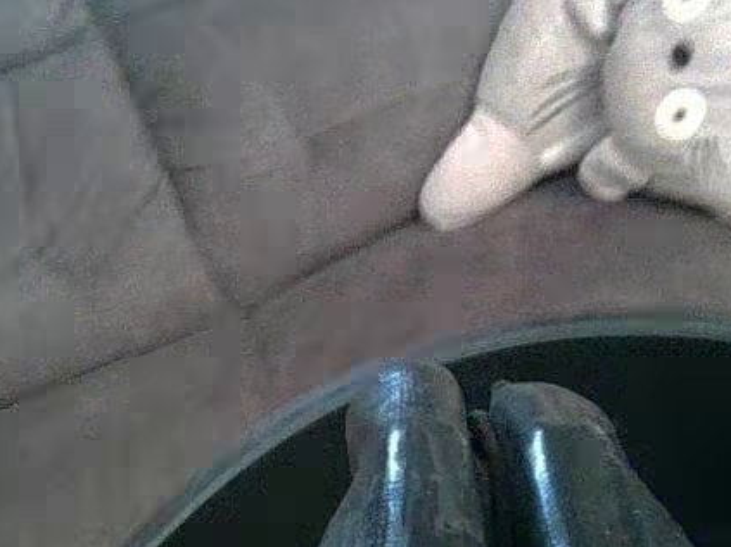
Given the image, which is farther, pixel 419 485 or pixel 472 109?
pixel 472 109

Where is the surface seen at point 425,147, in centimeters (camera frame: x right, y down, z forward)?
(6.6, -13.7, 77.2)

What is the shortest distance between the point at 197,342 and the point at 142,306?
69 mm

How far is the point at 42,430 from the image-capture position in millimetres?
692

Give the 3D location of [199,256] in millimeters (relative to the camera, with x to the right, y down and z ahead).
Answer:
(-180, -18, 775)

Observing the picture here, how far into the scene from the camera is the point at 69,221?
29.12 inches

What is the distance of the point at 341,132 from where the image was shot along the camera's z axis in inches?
30.21

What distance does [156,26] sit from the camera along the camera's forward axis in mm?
764

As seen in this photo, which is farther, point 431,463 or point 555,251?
point 555,251

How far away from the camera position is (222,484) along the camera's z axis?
0.20 m

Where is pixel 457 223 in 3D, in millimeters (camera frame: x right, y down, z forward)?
(100, -54, 766)

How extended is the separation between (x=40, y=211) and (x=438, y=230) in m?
0.41

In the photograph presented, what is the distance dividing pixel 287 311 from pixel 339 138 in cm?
19.5

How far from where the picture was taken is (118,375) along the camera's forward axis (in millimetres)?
739

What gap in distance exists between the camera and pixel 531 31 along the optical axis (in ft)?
2.29

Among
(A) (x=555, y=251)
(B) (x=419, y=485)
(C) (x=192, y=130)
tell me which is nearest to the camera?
(B) (x=419, y=485)

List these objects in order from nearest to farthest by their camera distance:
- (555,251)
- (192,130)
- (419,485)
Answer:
(419,485)
(555,251)
(192,130)

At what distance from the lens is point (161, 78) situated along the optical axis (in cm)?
76.2

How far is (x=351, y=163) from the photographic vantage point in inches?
30.42

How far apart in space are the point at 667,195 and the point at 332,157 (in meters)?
0.35

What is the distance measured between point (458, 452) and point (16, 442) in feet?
2.38

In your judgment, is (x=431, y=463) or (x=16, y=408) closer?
(x=431, y=463)

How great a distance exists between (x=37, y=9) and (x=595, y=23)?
0.55 meters
